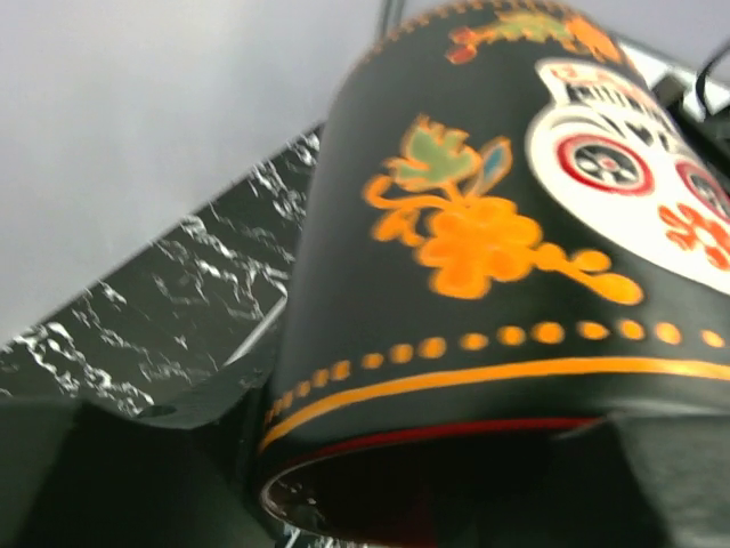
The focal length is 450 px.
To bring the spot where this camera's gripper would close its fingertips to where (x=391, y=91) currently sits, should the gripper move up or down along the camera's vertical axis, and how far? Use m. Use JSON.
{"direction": "up", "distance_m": 0.060}

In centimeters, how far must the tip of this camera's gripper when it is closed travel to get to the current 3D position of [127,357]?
41.5

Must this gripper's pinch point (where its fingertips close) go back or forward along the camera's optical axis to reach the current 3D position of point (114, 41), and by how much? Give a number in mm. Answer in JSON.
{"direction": "forward", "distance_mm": 232}

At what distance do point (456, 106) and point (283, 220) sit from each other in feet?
1.829

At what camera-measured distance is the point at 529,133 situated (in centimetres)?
7.3

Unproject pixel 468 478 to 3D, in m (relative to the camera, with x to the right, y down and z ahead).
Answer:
(0.017, 0.034, 0.075)

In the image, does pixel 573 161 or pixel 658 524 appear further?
pixel 573 161

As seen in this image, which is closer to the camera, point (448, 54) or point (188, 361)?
point (448, 54)

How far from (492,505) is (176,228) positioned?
0.591 meters

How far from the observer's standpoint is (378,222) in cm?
7.7

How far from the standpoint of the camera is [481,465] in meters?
0.068

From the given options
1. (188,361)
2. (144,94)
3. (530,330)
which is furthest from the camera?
(188,361)

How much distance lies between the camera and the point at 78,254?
0.473m

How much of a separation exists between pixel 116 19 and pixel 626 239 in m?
0.452

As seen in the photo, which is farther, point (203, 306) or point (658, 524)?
point (203, 306)

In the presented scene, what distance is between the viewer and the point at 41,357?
0.455 meters

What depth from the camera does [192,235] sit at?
579 mm

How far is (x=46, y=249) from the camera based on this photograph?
0.438 m

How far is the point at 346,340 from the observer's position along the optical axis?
0.068m

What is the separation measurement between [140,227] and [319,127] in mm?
356

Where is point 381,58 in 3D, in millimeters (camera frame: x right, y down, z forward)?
(4, -54, 109)

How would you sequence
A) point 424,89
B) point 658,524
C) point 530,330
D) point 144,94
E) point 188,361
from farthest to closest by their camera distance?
point 188,361 > point 144,94 > point 424,89 > point 530,330 > point 658,524

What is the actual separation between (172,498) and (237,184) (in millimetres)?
637

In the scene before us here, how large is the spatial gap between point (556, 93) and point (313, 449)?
0.073 metres

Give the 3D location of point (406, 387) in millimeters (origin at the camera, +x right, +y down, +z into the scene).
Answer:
(5, 14, 57)

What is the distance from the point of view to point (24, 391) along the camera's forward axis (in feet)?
1.422

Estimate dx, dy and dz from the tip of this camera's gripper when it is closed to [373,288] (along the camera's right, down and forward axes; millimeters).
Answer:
(3, -18, -80)
